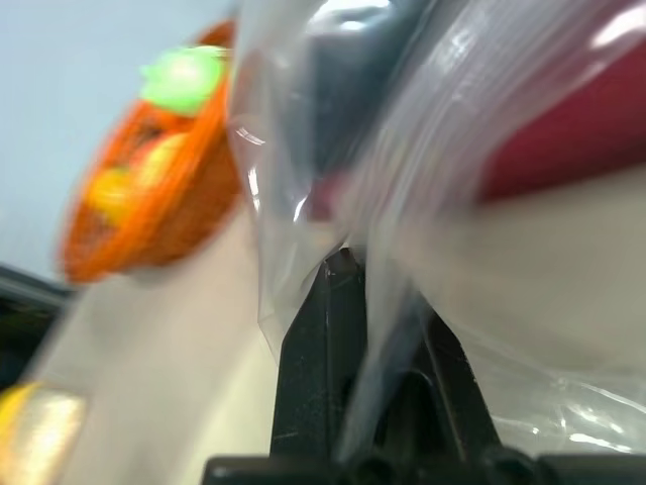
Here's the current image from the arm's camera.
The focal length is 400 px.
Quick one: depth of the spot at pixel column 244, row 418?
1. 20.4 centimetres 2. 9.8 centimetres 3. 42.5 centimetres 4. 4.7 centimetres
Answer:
1. 20.4 centimetres
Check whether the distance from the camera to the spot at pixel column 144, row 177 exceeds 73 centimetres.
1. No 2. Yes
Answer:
1. No
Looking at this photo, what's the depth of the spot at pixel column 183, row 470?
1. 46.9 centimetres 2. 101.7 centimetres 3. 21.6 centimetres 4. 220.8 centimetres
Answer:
3. 21.6 centimetres
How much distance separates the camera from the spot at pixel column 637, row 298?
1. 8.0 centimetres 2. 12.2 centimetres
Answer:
2. 12.2 centimetres
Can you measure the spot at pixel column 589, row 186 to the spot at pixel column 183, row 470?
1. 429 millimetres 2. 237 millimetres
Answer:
2. 237 millimetres
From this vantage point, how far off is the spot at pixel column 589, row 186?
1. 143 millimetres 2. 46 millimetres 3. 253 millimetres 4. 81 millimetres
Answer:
1. 143 millimetres
